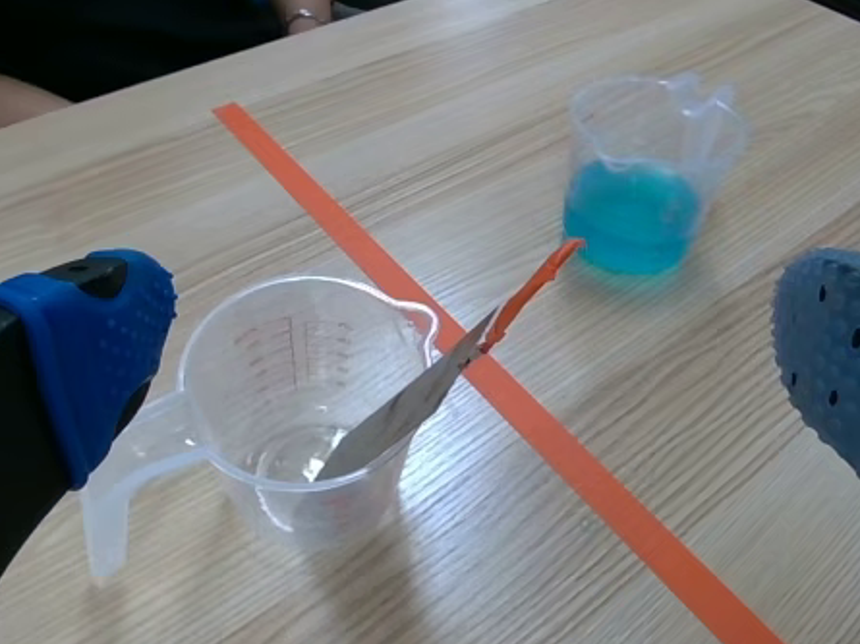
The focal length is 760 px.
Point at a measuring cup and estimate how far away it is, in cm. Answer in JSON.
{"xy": [654, 144], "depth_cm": 46.4}
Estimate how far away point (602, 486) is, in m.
0.35
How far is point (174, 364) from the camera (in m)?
0.39
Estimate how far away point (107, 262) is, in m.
0.10
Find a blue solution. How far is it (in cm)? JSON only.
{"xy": [632, 215], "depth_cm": 40.7}
